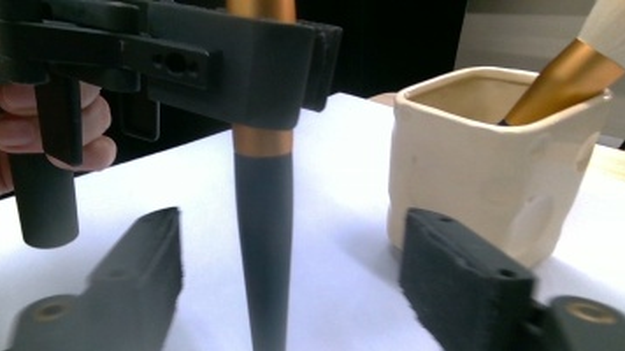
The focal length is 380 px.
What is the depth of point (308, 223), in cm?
31.0
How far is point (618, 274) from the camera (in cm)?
22.4
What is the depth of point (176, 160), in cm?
45.6
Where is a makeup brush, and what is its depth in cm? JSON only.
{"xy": [590, 65], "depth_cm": 17.3}
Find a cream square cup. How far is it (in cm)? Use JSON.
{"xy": [494, 174], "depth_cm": 17.6}
